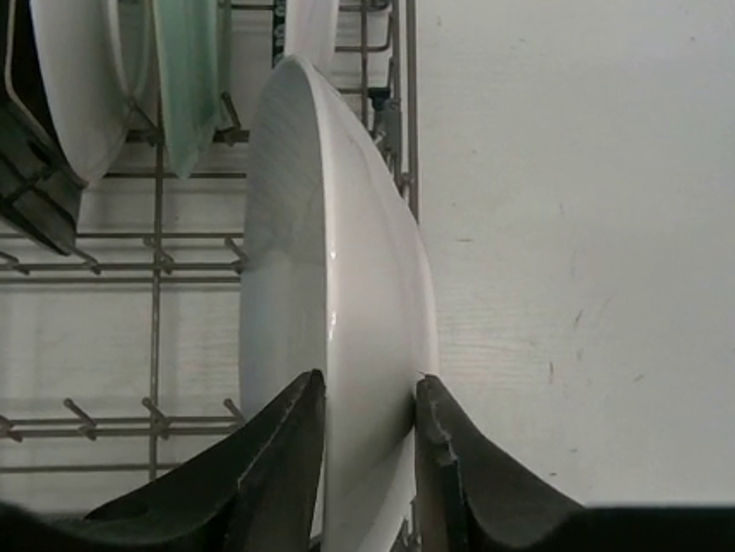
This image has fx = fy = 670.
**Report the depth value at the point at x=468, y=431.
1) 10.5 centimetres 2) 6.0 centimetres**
1

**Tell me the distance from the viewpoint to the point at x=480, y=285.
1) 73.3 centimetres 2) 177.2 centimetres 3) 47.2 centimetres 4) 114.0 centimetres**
3

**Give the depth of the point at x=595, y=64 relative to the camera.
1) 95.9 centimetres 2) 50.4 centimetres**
2

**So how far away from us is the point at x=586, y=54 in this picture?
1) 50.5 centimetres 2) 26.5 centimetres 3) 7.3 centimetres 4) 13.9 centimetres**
1

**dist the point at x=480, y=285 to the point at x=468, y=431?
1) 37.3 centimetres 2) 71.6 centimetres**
1

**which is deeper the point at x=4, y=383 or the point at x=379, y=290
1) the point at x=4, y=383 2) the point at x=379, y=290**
1

